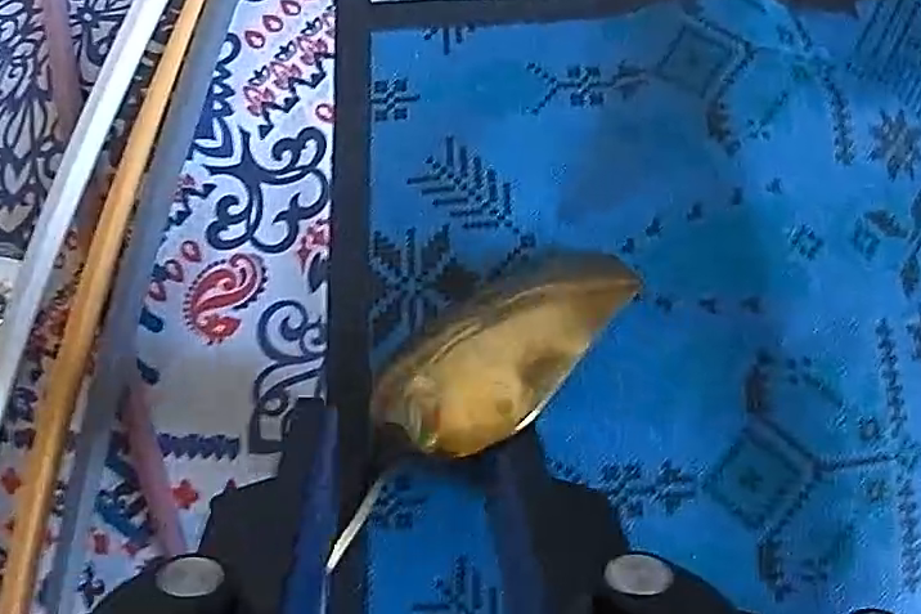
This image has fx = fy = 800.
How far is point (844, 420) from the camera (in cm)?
11.2
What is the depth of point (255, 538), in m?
0.09
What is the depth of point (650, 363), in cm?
12.5
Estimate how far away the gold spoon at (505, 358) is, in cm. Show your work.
True size ~ 2.0 cm
Edges: (454, 307), (548, 401)
Size in pixels = sqrt((548 - 454)**2 + (401 - 307)**2) = 133 px
Depth = focal length * true size / size in pixels = 800 * 2.0 / 133 = 12.0 cm
